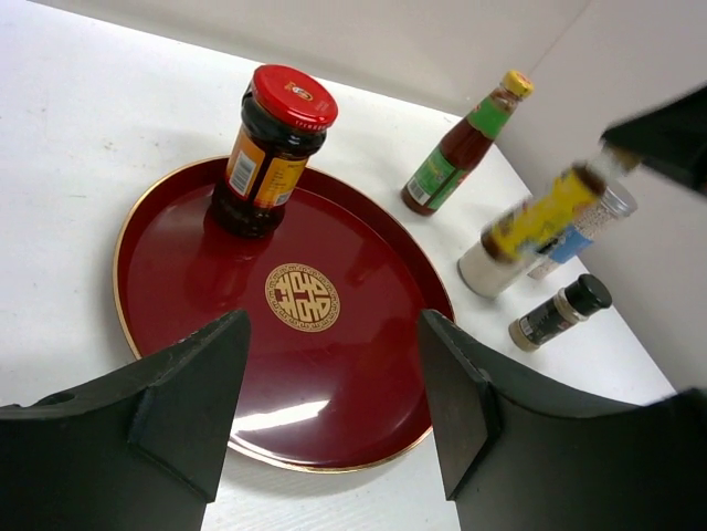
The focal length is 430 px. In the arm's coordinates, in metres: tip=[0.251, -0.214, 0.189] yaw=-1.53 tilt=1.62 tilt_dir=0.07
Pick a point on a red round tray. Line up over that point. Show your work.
Red round tray: pixel (335, 290)
Going straight down, the gripper lands at: (204, 470)
Error right in the image: about 0.081 m
Error up in the image: about 0.171 m
Image right, in the arm's axes = (cos(yaw), sin(yaw)) = (cos(-1.53), sin(-1.53)) = (0.041, -0.999)
Image up, in the arm's axes = (-sin(yaw), cos(yaw)) = (0.999, 0.041)
Move = error right * image right + error up * image up = 0.081 * (0.041, -0.999) + 0.171 * (0.999, 0.041) = (0.174, -0.074) m
New position = tip + move = (0.251, -0.214) + (0.174, -0.074) = (0.425, -0.288) m
Length of the move = sqrt(0.174^2 + (-0.074)^2) = 0.189 m
Lined up to begin with (within 0.02 m)? 0.189 >= 0.02, so no
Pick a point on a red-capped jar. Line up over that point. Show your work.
Red-capped jar: pixel (288, 111)
Going straight down, the gripper lands at: (204, 470)
Error right in the image: about -0.021 m (measured parallel to the ground, though from here the point appears right of the landing spot)
Error up in the image: about 0.188 m
Image right, in the arm's axes = (cos(yaw), sin(yaw)) = (cos(-1.53), sin(-1.53)) = (0.041, -0.999)
Image up, in the arm's axes = (-sin(yaw), cos(yaw)) = (0.999, 0.041)
Move = error right * image right + error up * image up = -0.021 * (0.041, -0.999) + 0.188 * (0.999, 0.041) = (0.187, 0.029) m
New position = tip + move = (0.251, -0.214) + (0.187, 0.029) = (0.438, -0.185) m
Length of the move = sqrt(0.187^2 + 0.029^2) = 0.189 m
Lined up to begin with (within 0.02 m)? 0.189 >= 0.02, so no
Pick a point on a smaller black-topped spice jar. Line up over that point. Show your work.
Smaller black-topped spice jar: pixel (578, 301)
Going straight down, the gripper lands at: (204, 470)
Error right in the image: about 0.311 m
Error up in the image: about 0.183 m
Image right, in the arm's axes = (cos(yaw), sin(yaw)) = (cos(-1.53), sin(-1.53)) = (0.041, -0.999)
Image up, in the arm's axes = (-sin(yaw), cos(yaw)) = (0.999, 0.041)
Move = error right * image right + error up * image up = 0.311 * (0.041, -0.999) + 0.183 * (0.999, 0.041) = (0.196, -0.303) m
New position = tip + move = (0.251, -0.214) + (0.196, -0.303) = (0.447, -0.517) m
Length of the move = sqrt(0.196^2 + (-0.303)^2) = 0.361 m
Lined up to begin with (within 0.02 m)? 0.361 >= 0.02, so no
